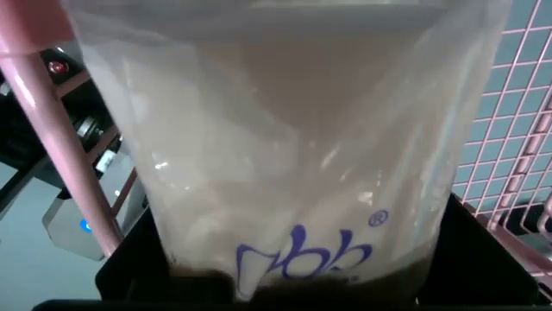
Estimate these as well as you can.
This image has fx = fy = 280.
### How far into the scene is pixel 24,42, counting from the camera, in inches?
2.8

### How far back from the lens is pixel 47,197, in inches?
32.6

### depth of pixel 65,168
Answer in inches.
3.4

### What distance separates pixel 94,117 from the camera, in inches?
23.5

